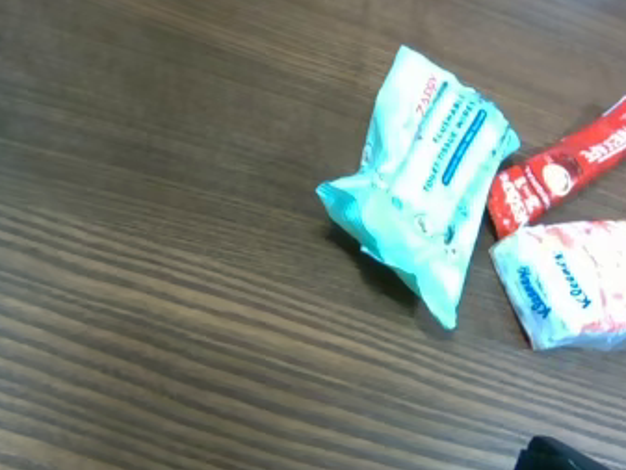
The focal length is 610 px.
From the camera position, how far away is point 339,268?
0.279 metres

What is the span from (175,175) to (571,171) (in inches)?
8.41

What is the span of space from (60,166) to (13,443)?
0.115m

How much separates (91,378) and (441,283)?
14.9 cm

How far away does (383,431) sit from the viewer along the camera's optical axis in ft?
0.831

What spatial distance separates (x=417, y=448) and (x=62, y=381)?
146mm

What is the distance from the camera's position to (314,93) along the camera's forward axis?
1.054 feet

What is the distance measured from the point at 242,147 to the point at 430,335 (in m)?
0.122

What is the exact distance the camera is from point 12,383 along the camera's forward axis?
7.90 inches

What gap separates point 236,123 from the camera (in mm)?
292

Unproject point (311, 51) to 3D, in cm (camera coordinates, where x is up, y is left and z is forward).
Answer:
(9.9, 0.2, 33.4)

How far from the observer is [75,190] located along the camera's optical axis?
0.243 m

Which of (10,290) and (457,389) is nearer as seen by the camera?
(10,290)

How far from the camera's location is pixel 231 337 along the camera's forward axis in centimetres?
24.4

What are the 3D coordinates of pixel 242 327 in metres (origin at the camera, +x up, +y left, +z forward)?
(-0.038, 0.030, 0.248)

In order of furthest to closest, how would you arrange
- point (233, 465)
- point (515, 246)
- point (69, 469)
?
point (515, 246) > point (233, 465) > point (69, 469)

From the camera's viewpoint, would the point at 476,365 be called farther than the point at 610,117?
No

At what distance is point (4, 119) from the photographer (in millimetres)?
243

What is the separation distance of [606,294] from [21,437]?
25.4 cm

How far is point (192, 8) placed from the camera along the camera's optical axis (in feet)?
1.031

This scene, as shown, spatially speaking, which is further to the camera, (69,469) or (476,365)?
(476,365)

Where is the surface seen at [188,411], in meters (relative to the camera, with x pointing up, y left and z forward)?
(-0.067, 0.048, 0.224)

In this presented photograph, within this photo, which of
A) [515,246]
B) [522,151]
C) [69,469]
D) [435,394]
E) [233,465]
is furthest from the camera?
[522,151]
